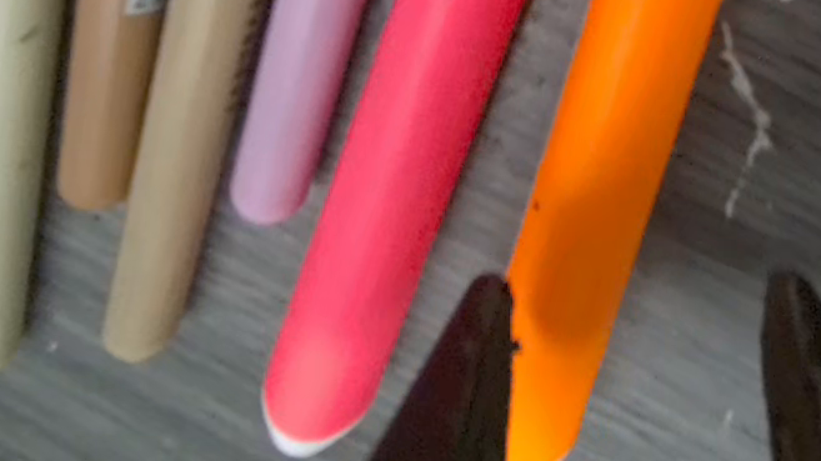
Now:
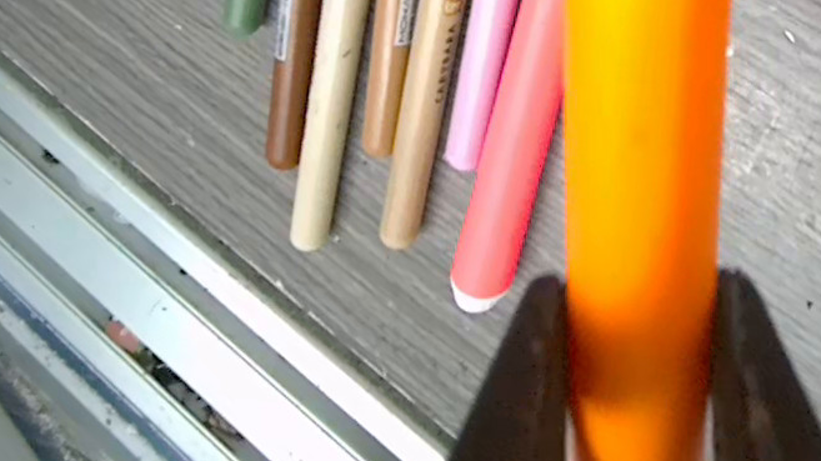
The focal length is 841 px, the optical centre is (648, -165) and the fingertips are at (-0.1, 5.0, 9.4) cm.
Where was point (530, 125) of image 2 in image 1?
[416, 150]
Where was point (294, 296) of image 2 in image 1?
out of view
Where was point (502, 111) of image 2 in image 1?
[367, 113]
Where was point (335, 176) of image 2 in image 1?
[25, 242]
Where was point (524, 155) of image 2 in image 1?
[411, 181]
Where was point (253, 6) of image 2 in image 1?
out of view
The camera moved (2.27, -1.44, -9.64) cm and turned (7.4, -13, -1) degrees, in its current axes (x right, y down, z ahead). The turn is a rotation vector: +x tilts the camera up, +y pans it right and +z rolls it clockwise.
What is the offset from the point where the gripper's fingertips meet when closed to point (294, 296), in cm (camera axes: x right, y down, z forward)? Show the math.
Match in image 1: out of view, so can't triangulate
Depth by eye ~ 24.1 cm
Right of the camera ~ -10.1 cm
Down from the camera ~ 12.4 cm
From the fingertips = (right, down, depth) - fingertips = (-10.1, 12.4, 24.1) - (-0.1, 5.0, 9.4) = (-10.0, 7.4, 14.7) cm
Is that point where the fingertips would close? no
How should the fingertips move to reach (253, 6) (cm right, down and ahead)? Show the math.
Match in image 1: out of view, so can't triangulate
Depth by eye ~ 23.2 cm
Right of the camera ~ -10.9 cm
Down from the camera ~ 4.4 cm
From the fingertips = (right, down, depth) - fingertips = (-10.9, 4.4, 23.2) - (-0.1, 5.0, 9.4) = (-10.8, -0.6, 13.8) cm
Is that point where the fingertips would close? no
